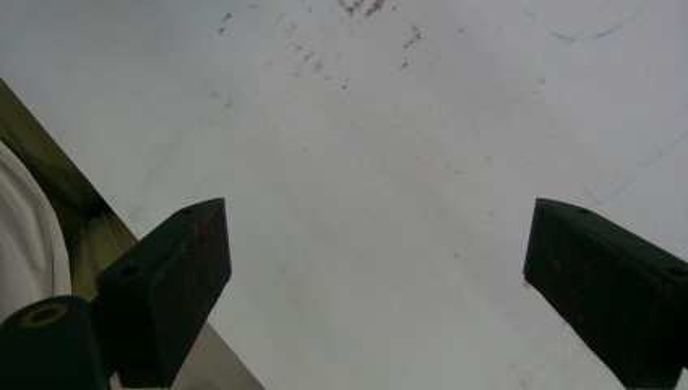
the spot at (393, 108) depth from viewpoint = 25.5 centimeters
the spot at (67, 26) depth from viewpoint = 28.2 centimeters
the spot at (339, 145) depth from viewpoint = 26.0 centimeters
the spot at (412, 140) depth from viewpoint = 25.3 centimeters
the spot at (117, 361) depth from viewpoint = 6.4 centimeters
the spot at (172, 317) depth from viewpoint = 6.9 centimeters
